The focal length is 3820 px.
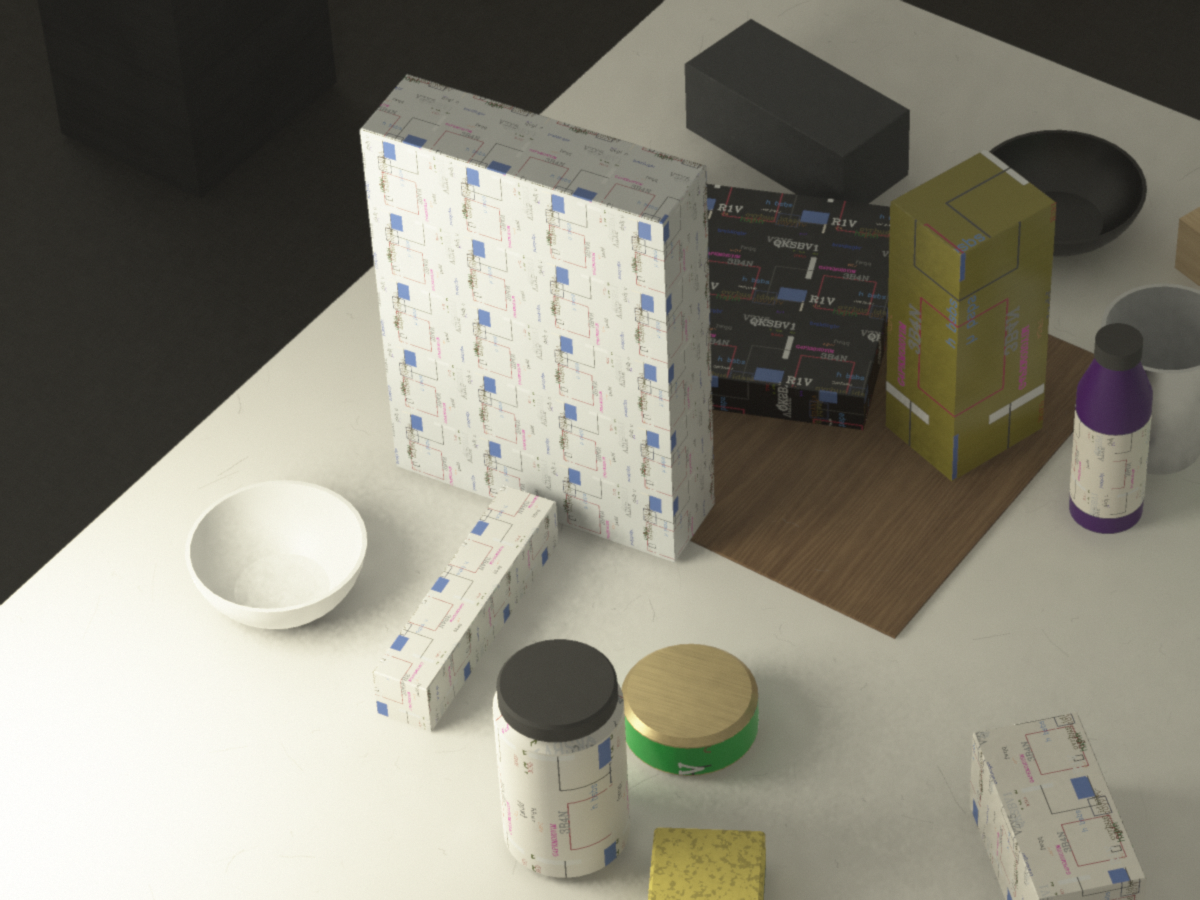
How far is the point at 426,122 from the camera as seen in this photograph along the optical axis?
233.8 cm

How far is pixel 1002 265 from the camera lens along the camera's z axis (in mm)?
2406

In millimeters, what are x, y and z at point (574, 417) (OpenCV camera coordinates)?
(-16, -21, 2421)

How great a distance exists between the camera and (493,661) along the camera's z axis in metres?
2.420

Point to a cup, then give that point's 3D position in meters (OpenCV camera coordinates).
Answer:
(1167,368), at (0.376, -0.054, 2.529)

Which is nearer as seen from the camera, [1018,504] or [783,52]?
[1018,504]

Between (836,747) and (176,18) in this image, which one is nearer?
(836,747)

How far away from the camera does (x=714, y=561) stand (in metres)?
2.474

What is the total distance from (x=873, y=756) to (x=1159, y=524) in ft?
0.897

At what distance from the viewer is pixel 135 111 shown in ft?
12.603

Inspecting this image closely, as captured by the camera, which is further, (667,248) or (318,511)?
(318,511)

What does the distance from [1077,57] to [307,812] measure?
1.885 meters

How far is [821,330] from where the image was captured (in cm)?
257.4

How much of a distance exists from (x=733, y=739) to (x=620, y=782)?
10.3 cm

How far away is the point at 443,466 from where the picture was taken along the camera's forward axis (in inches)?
99.16

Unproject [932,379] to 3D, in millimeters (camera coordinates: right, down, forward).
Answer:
(215, -46, 2471)

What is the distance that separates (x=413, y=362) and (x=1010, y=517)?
1.319 ft

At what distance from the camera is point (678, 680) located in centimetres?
235.6
